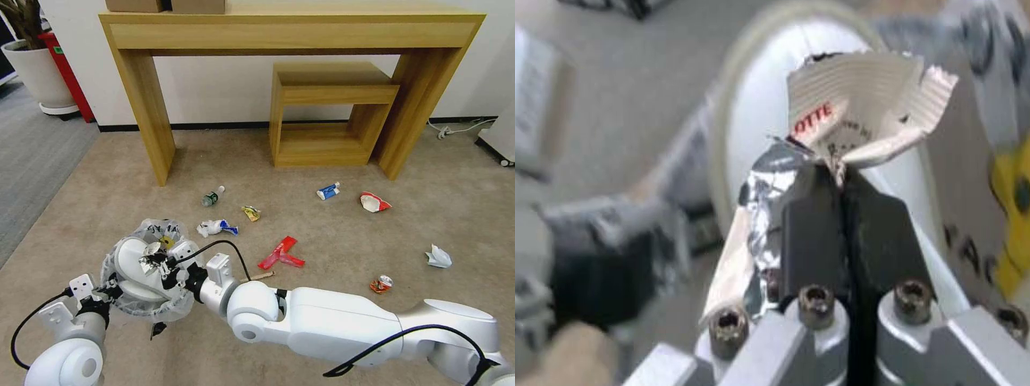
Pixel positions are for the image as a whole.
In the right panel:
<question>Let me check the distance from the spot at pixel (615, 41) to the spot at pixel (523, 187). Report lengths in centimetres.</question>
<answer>144.0 cm</answer>
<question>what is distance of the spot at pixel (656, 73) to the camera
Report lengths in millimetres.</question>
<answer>1211 mm</answer>
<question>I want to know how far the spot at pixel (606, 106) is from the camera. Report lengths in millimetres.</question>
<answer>1172 mm</answer>
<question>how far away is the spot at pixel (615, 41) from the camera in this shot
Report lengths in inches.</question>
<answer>57.4 in</answer>
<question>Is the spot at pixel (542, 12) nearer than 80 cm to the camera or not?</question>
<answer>No</answer>
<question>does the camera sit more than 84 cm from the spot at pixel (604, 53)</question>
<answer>Yes</answer>
